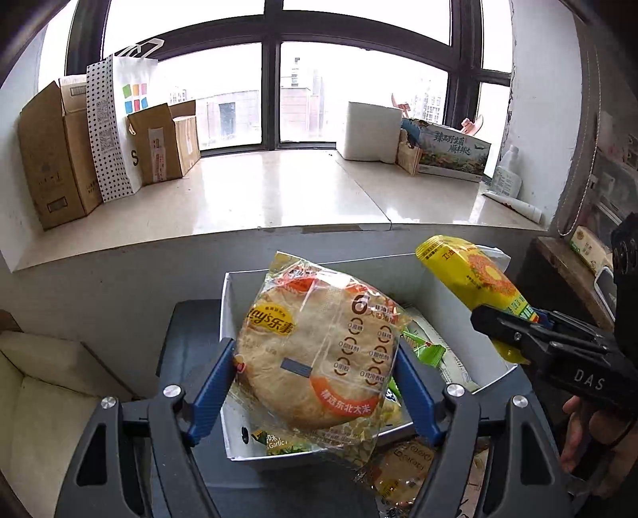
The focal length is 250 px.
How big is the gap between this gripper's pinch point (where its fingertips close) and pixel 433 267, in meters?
0.097

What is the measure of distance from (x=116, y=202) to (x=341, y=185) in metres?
0.559

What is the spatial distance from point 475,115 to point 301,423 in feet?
3.631

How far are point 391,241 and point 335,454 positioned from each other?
0.351 metres

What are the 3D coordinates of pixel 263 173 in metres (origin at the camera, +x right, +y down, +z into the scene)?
(-0.122, -0.246, 0.541)

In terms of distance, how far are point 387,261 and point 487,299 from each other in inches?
7.50

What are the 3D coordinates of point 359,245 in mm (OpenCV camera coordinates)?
(71, -49, 383)

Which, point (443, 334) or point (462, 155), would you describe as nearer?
point (443, 334)

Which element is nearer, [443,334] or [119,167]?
[443,334]

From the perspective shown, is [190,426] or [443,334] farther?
[443,334]

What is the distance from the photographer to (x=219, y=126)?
2.248 feet

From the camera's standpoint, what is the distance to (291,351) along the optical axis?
101 mm

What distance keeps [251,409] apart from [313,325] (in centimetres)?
5.0

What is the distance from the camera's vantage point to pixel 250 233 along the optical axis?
1.117 ft

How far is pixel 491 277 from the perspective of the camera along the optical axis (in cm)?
13.7

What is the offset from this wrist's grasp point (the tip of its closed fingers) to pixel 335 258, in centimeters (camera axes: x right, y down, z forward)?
(3.3, -6.3, 25.9)

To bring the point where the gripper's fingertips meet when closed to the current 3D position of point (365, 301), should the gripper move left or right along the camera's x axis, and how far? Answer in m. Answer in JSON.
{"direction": "right", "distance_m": 0.024}

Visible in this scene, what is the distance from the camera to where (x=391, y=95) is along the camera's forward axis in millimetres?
618

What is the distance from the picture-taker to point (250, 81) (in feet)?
1.970

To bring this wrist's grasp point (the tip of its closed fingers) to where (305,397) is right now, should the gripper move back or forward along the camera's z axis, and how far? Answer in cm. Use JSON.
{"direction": "back", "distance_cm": 3.9}

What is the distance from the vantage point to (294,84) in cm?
63.4

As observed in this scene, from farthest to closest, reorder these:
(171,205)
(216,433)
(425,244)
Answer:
(171,205)
(216,433)
(425,244)

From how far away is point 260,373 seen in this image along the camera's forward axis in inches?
3.79

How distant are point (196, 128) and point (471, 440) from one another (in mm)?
899

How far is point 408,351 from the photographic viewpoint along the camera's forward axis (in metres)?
0.101

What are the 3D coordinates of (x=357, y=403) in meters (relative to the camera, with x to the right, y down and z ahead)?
(0.017, 0.052, 0.089)

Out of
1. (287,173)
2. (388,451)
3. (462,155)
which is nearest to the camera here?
(388,451)
